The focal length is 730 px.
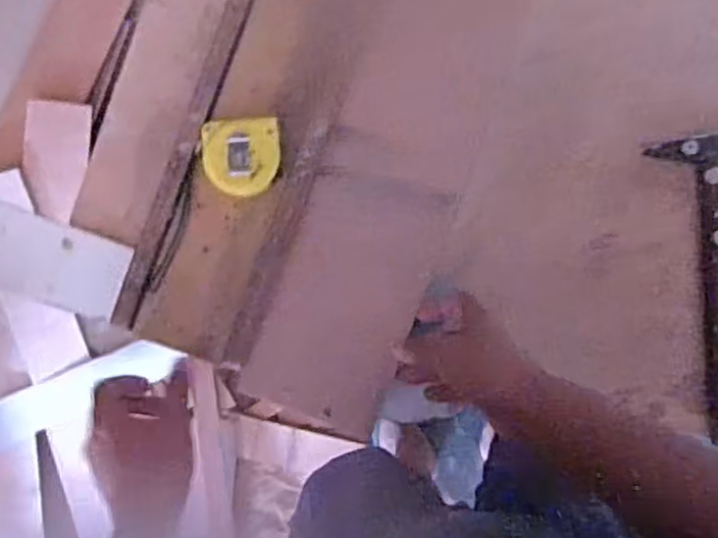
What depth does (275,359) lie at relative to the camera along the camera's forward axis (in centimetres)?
64.0

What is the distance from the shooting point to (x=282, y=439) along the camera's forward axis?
136.6cm

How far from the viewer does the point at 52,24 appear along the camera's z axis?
1330mm

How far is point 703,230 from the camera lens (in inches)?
25.56

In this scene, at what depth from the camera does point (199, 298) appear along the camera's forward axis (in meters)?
0.640

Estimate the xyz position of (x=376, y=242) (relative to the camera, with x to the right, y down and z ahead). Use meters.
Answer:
(0.016, -0.024, 0.659)

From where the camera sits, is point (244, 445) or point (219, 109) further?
point (244, 445)

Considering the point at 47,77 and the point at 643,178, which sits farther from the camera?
the point at 47,77

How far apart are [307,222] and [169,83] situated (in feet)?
0.622

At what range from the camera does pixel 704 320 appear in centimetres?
64.7

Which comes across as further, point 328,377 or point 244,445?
point 244,445

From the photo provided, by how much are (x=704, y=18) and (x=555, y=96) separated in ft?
0.472

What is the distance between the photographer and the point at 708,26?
2.133 ft

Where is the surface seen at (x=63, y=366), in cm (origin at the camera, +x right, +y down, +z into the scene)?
(-52.0, 17.2, 127.8)

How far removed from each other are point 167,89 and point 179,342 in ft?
0.779

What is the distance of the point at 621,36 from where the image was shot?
662 mm

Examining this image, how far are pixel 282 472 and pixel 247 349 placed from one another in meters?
0.789

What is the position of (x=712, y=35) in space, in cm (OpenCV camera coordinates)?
(31.6, -20.8, 65.0)

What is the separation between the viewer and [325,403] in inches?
25.09

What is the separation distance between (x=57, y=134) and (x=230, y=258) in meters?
0.753

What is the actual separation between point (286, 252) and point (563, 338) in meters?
0.264
